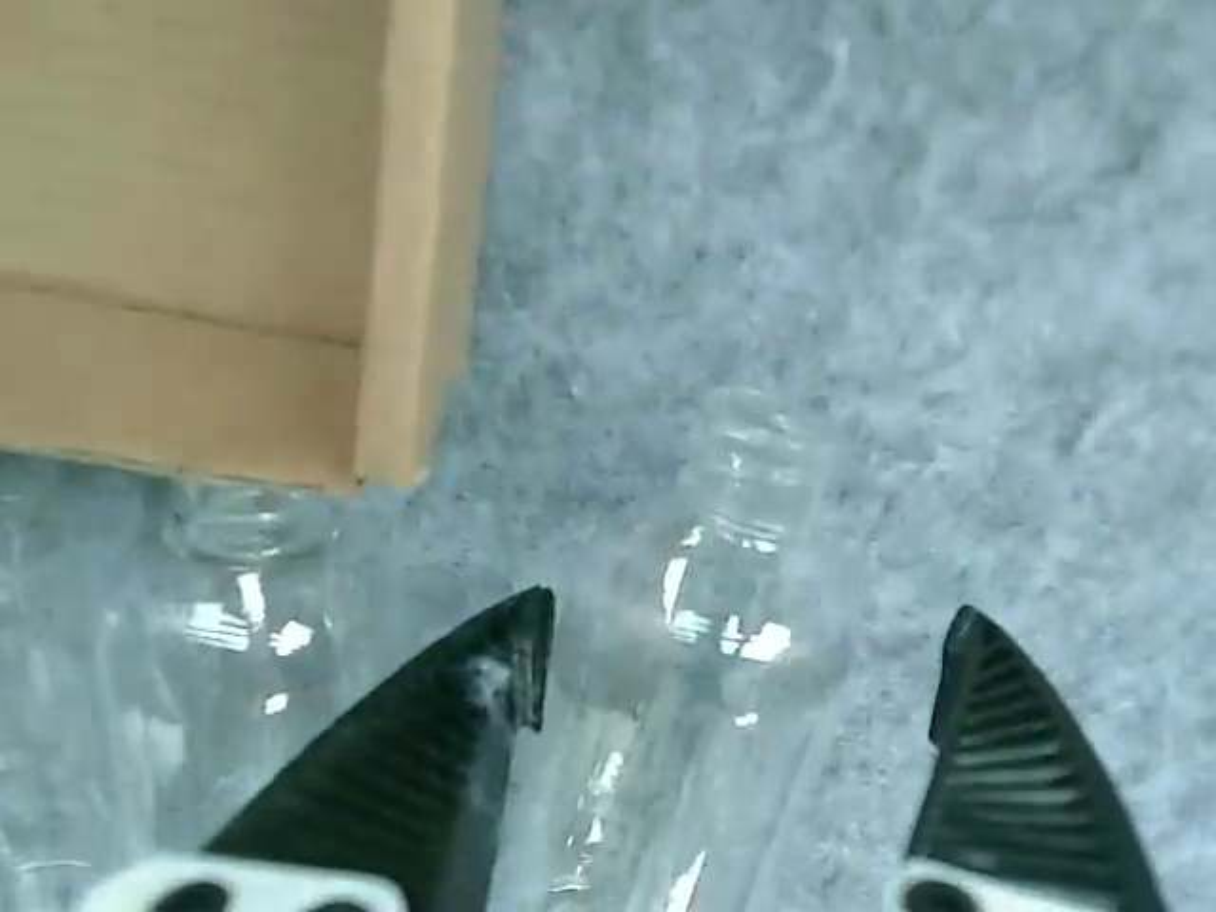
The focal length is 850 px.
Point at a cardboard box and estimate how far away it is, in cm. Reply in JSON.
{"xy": [242, 181], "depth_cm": 11.7}
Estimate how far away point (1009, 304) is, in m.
0.121
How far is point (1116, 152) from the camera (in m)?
0.113
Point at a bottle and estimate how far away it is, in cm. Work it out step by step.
Pixel: (221, 669)
Opposite edges: (101, 668), (339, 660)
Span in pixels = √((339 - 101)² + (668 - 660)²) = 238 px
Real span ≈ 4.2 cm
Depth = focal length · real span / span in pixels = 850 · 4.2 / 238 = 15.0 cm
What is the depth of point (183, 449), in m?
0.091
